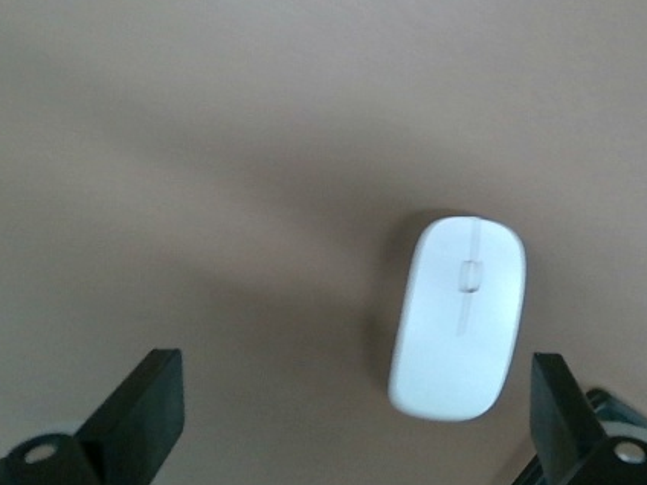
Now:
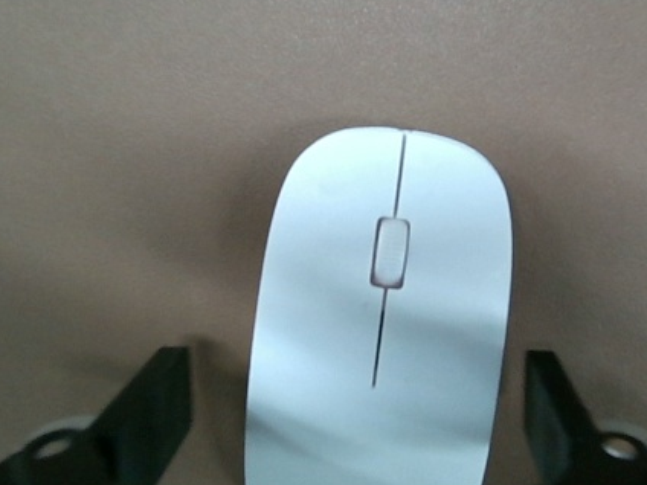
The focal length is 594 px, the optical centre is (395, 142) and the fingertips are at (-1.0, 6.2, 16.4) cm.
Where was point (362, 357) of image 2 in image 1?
[453, 323]
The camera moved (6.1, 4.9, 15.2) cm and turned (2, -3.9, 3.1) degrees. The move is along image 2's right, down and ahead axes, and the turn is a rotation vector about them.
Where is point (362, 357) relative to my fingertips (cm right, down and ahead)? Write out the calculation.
Match in image 1: (453, 323)
Lens distortion: small
Without the rotation = (453, 323) rotated by (-2, 3.9, -3.1) degrees = (506, 343)
Disparity in x = 506 - 362 = 144 px
Pixels from centre = 506 - 395 = 111 px
Depth = (focal length × move right - pixels from centre × move ahead) / disparity = (594 × 6.1 - 111 × 15.2) / 144 = (3623.4 - 1687.2) / 144 = 1936.2 / 144 = 13.4 cm
Right of the camera = (x - centre x) × depth / focal length = (362 - 395) × 13.4 / 594 = -0.7 cm
Down from the camera = (y - centre y) × depth / focal length = (357 - 142) × 13.4 / 594 = 4.9 cm
From the fingertips = (right, down, depth) - fingertips = (-0.7, 4.9, 13.4) - (-1.0, 6.2, 16.4) = (0.3, -1.3, -3.0) cm
Is that point where the fingertips would close? maybe
